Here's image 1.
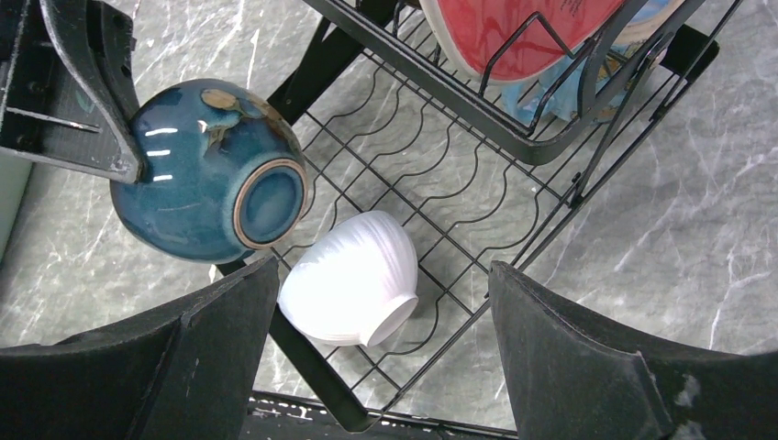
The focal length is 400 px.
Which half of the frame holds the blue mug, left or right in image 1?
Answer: Left.
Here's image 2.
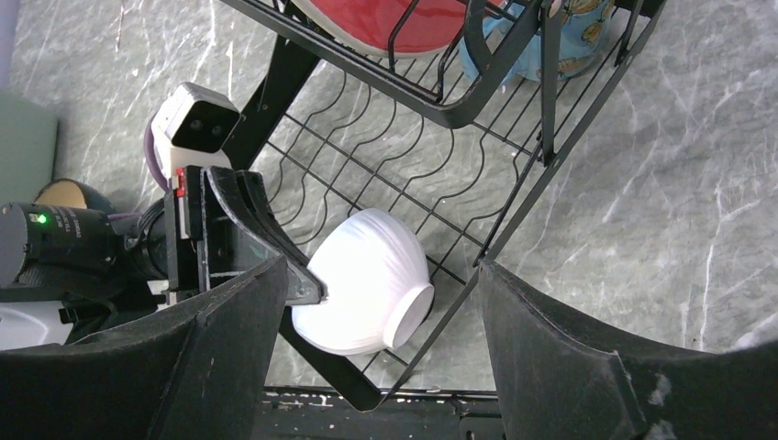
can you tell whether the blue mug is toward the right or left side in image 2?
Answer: Right.
